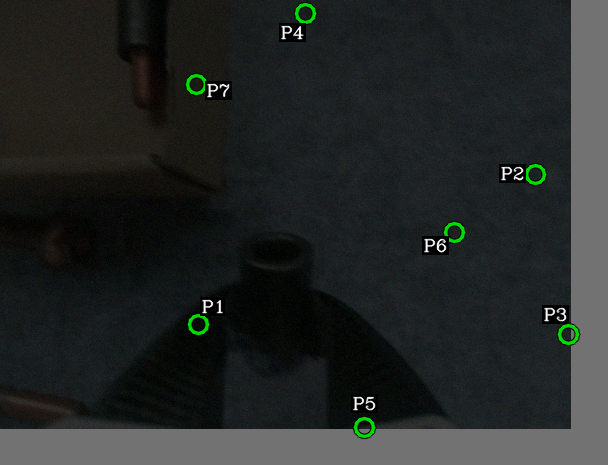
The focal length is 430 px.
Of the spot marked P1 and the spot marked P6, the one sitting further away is the spot marked P6.
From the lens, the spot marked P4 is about 16.2 centimetres away.
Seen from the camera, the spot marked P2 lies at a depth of 14.1 centimetres.
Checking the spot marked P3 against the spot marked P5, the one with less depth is the spot marked P5.
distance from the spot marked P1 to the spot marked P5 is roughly 4.6 centimetres
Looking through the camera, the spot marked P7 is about 13.0 centimetres away.
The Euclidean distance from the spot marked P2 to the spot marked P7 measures 11.4 centimetres.
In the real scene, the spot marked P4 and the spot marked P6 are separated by 9.7 centimetres, point to point.
